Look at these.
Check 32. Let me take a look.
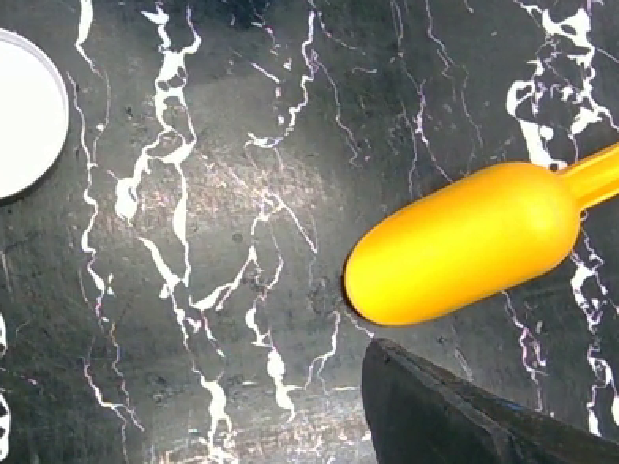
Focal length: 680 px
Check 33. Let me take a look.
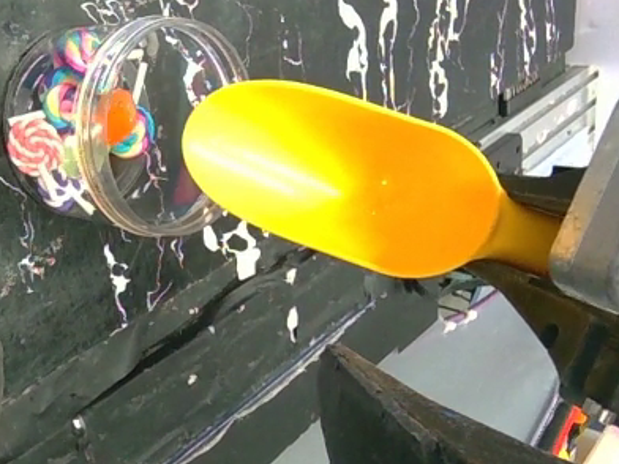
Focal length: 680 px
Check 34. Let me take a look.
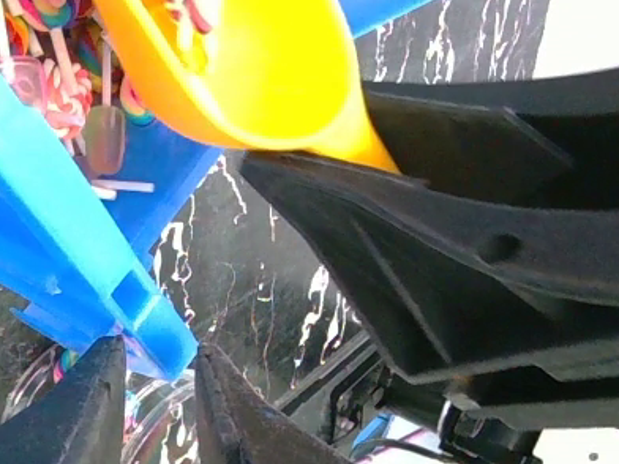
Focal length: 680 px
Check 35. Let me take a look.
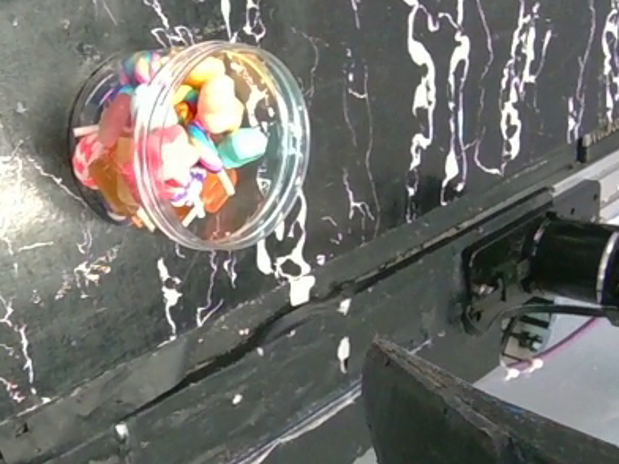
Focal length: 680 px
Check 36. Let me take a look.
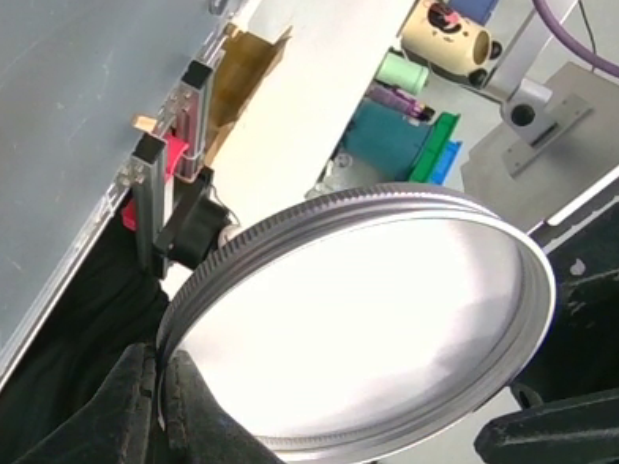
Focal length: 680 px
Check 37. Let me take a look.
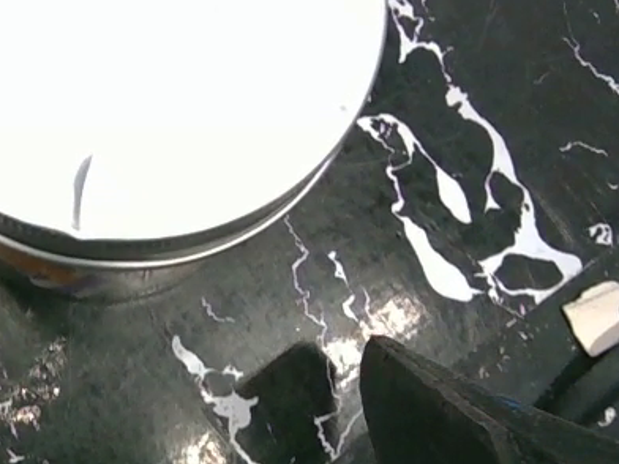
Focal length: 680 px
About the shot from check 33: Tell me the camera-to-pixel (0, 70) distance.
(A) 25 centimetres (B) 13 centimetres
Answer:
A
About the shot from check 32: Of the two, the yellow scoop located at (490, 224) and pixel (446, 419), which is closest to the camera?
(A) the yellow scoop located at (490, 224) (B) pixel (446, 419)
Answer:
B
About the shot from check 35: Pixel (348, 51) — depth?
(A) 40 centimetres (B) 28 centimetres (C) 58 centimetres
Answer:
A
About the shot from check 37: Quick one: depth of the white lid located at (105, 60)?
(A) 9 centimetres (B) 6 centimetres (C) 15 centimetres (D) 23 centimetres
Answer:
A
